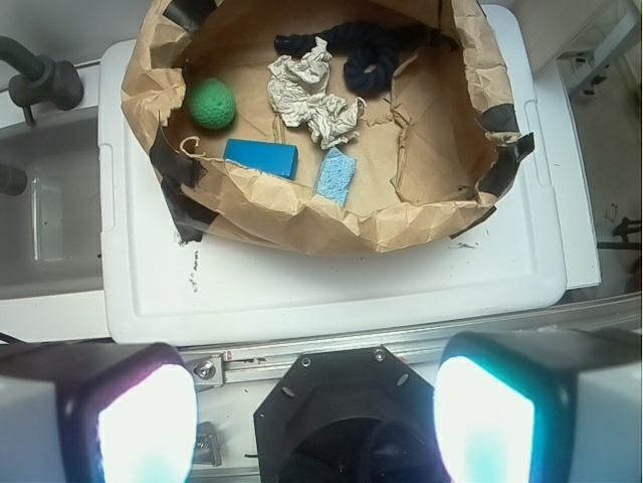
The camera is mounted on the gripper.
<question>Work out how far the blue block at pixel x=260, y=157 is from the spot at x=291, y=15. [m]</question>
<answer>Estimated: 0.129 m.</answer>
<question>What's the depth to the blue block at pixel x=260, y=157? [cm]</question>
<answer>Roughly 27.4 cm from the viewpoint.</answer>
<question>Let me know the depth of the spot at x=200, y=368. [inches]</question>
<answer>Roughly 11.5 in.</answer>
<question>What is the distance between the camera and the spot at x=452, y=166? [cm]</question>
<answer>It's roughly 27.1 cm from the lens.</answer>
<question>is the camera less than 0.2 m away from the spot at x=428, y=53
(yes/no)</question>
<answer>no</answer>
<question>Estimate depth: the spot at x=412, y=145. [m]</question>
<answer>It's about 0.284 m away.</answer>
